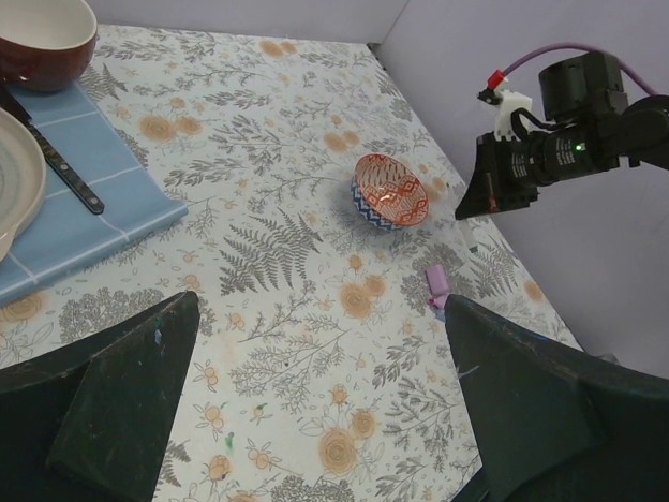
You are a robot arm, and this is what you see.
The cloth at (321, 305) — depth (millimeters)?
481 millimeters from the camera.
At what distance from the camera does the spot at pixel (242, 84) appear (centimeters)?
Maybe 60.9 centimeters.
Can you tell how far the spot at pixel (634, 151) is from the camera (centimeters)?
It's 39.4 centimeters away.
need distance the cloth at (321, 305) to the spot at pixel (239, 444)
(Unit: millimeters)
The distance is about 173 millimeters.
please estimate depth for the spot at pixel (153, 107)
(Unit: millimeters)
507 millimeters or so.
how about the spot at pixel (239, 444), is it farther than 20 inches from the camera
No.
